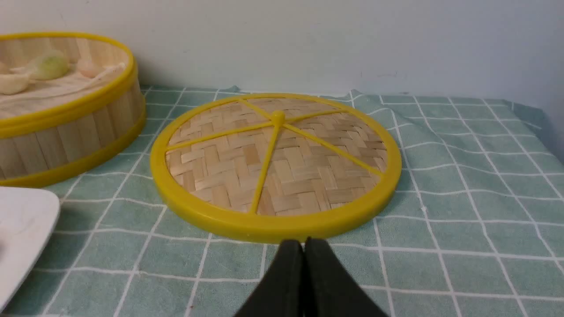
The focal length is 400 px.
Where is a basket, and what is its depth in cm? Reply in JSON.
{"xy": [276, 163], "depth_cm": 37.1}
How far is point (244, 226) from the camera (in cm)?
32.2
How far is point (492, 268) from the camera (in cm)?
30.7
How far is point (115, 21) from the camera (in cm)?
52.8
